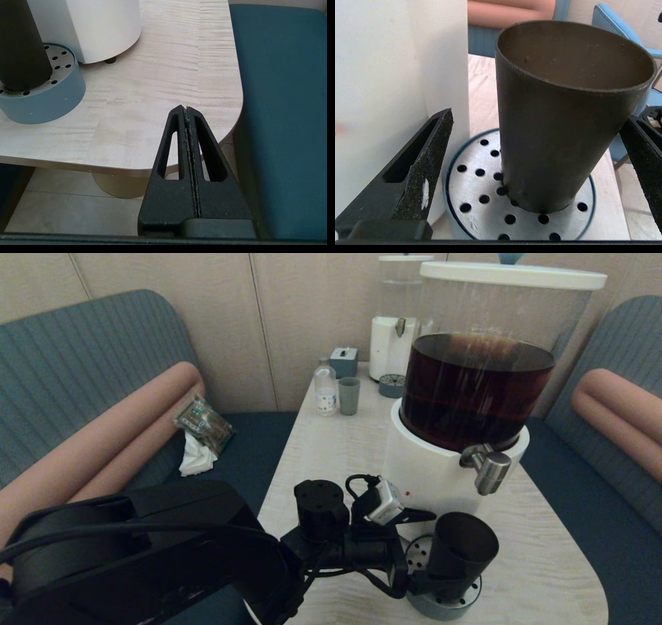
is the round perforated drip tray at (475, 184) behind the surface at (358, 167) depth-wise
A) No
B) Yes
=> B
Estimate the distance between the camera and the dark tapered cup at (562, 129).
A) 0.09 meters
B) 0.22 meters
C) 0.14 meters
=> A
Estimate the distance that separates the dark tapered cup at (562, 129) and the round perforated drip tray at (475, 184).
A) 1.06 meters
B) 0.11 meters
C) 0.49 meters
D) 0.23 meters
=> B
